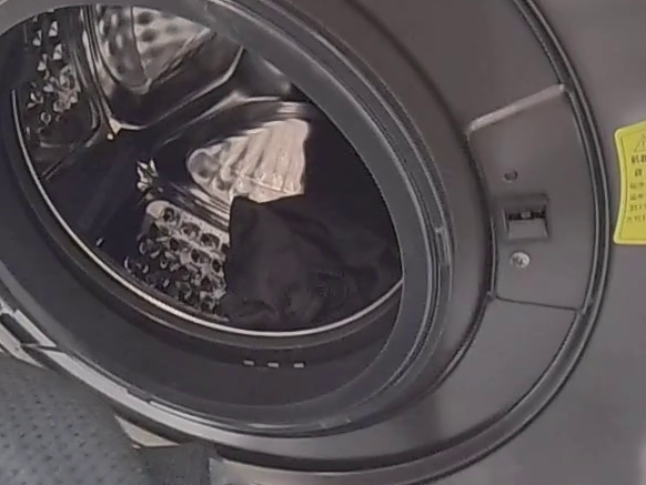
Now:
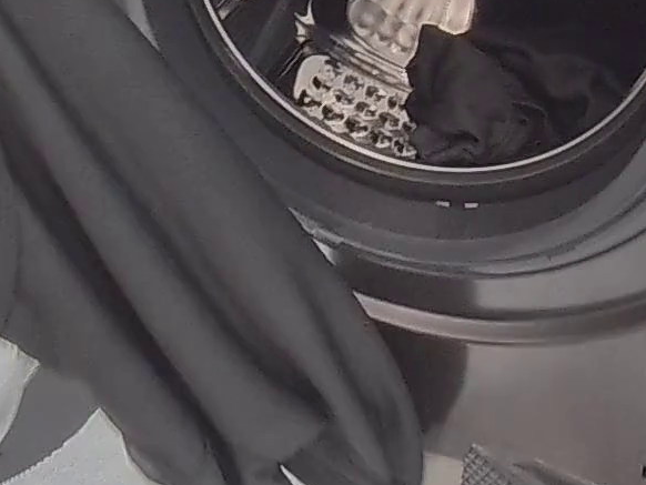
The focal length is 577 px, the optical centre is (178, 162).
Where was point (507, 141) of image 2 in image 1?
[303, 309]
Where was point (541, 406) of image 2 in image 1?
out of view
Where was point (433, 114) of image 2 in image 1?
[238, 283]
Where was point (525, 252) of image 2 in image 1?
[307, 418]
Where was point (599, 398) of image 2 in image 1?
out of view
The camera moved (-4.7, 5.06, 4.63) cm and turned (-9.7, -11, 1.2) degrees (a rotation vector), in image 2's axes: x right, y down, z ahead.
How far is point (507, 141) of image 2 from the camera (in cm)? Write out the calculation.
Match in image 1: (303, 309)
Lens distortion: too large to triangulate
Estimated depth ≈ 35.8 cm
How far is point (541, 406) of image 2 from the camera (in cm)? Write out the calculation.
Match in image 1: out of view, so can't triangulate
Estimated depth ≈ 36.9 cm
